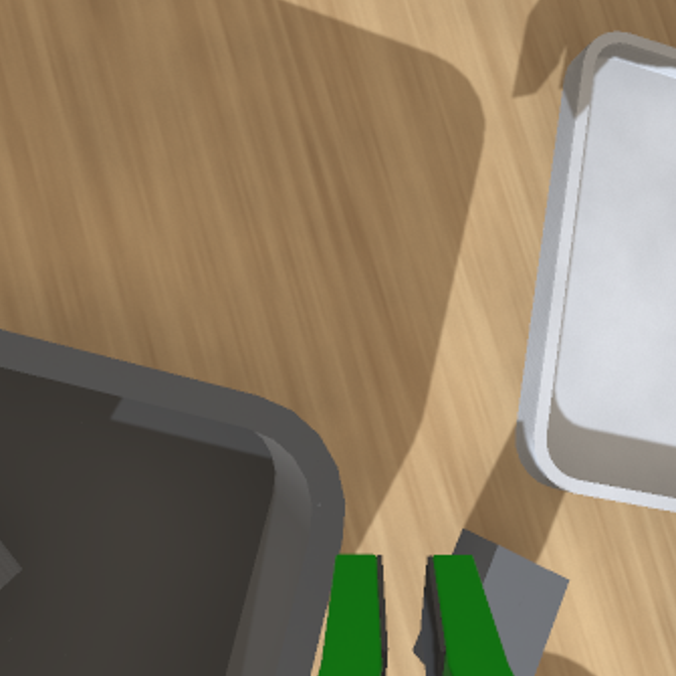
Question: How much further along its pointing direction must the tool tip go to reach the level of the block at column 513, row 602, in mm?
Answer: 57 mm ahead.

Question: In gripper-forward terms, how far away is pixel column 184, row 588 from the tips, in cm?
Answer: Approximately 6.4 cm.

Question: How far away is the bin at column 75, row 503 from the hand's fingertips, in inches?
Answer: About 5.2 in straight-line.

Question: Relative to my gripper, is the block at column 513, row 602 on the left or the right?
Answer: right

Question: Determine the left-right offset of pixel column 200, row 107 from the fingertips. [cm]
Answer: From here, 6.4 cm left.

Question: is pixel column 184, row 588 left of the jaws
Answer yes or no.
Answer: yes

